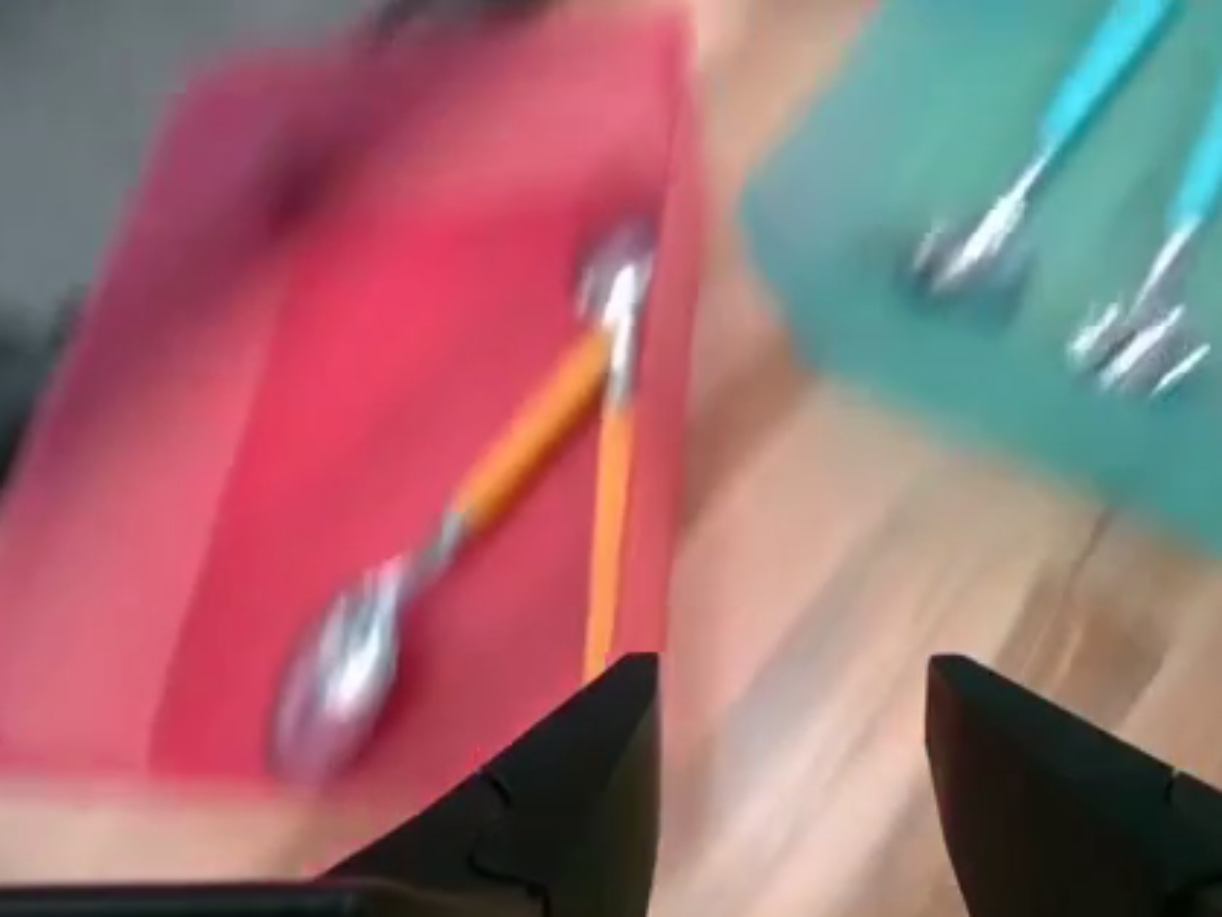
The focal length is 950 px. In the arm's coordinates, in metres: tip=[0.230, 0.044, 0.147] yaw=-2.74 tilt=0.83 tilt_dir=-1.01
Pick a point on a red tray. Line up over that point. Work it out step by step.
Red tray: at (391, 184)
Spot straight below the gripper: (853, 870)
Gap right in the picture ≈ -0.163 m
Gap up in the picture ≈ 0.261 m
Picture right, in the arm's axes = (cos(yaw), sin(yaw)) = (cos(-2.74), sin(-2.74)) = (-0.920, -0.391)
Picture up, in the arm's axes = (-sin(yaw), cos(yaw)) = (0.391, -0.920)
Move = gap right × picture right + gap up × picture up = -0.163 × (-0.920, -0.391) + 0.261 × (0.391, -0.920) = (0.252, -0.176) m
Target = tip + move = (0.230, 0.044) + (0.252, -0.176) = (0.482, -0.132) m
Length of the move = √(0.252² + (-0.176)²) = 0.307 m
Already lined up (within 0.02 m)? 0.307 ≥ 0.02, so no
